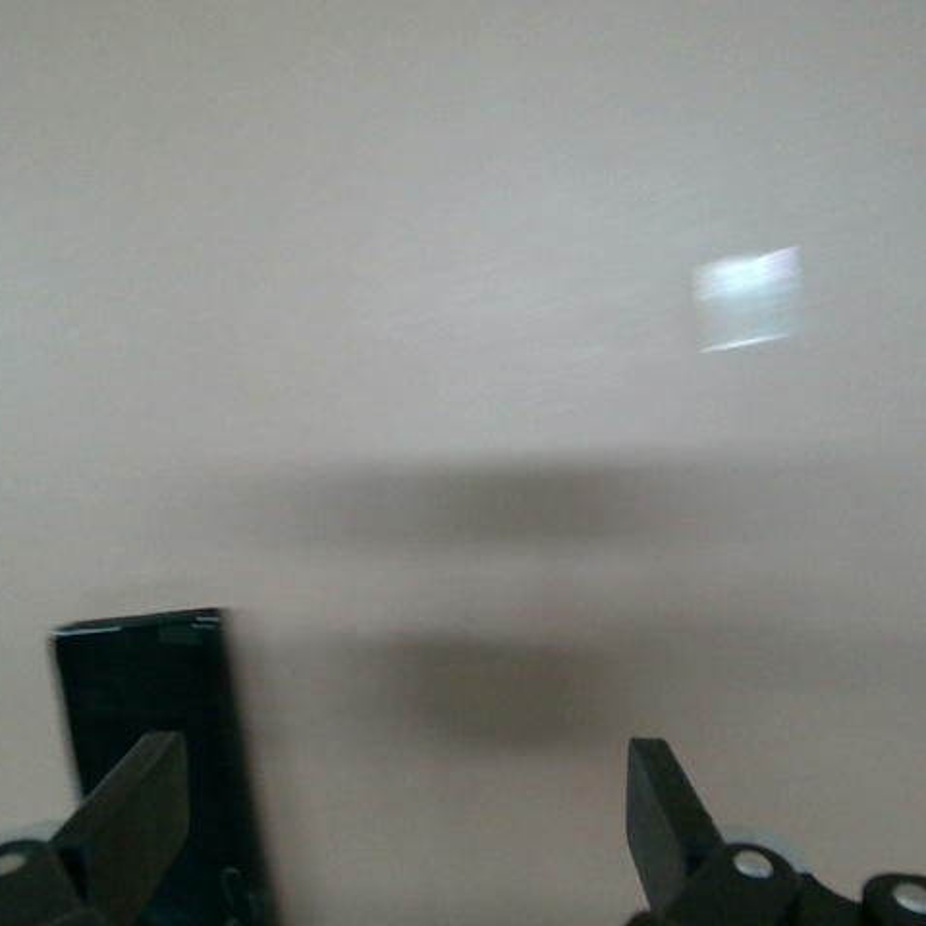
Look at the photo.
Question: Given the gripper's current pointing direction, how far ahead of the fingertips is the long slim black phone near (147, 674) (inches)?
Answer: 5.1 in along the approach axis.

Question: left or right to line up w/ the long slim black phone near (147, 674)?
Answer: The answer is left.

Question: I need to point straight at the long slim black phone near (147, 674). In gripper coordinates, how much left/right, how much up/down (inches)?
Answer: It's 4.4 in to the left and 1.2 in down in the gripper's frame.

